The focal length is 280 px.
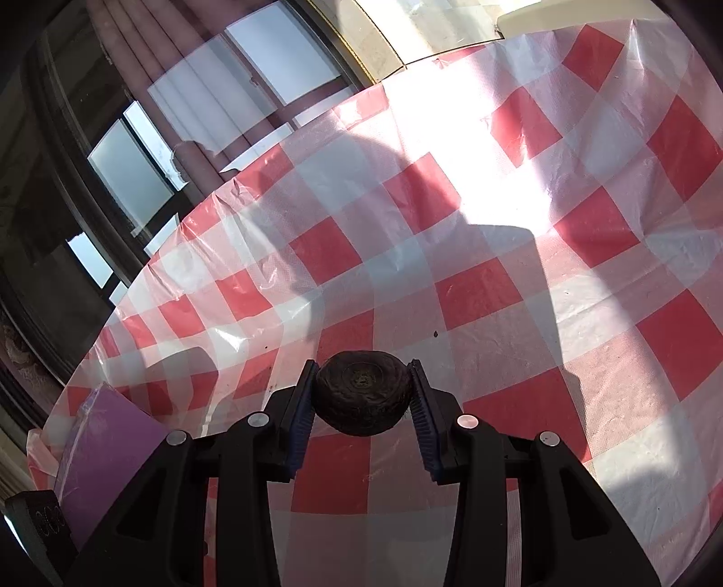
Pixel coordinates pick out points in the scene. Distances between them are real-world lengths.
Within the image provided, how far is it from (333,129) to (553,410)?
25.2 centimetres

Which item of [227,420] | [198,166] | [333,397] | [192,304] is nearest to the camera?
[333,397]

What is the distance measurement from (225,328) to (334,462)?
231 mm

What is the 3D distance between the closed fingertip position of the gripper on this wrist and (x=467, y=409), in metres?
0.06

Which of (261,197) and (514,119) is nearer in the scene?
(514,119)

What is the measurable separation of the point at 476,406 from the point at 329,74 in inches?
22.18

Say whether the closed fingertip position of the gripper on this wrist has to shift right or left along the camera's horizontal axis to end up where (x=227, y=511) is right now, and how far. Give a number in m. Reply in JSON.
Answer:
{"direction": "left", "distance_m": 0.031}

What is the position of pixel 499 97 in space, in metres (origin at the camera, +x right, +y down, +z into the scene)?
(0.114, -0.171, 0.167)

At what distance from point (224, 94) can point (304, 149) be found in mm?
425

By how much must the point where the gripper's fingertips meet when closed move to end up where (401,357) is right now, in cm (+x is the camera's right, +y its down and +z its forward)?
(2.5, 0.2, 5.8)

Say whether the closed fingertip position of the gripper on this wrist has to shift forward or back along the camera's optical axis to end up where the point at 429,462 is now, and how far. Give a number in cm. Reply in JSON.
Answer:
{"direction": "back", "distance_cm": 5.7}

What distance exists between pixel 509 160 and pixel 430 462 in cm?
22.3

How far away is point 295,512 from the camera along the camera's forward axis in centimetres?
13.2

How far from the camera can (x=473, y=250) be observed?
218 mm

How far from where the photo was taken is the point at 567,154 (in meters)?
0.15

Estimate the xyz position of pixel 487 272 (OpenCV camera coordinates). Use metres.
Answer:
(0.095, -0.022, 0.198)

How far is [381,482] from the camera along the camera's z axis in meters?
0.13

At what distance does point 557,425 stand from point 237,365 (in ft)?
1.05

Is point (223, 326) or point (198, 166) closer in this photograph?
point (223, 326)

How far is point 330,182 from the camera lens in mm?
230

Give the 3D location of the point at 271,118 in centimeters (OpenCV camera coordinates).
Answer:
(-18.4, -36.4, 45.2)

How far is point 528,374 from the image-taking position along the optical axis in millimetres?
126

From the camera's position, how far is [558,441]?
0.198ft

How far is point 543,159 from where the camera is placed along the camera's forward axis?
6.64 inches

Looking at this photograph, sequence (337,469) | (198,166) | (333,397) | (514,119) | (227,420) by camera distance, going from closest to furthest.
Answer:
(333,397) < (337,469) < (514,119) < (227,420) < (198,166)

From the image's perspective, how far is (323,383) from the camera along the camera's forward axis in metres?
0.10

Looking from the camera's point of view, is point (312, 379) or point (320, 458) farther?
point (320, 458)
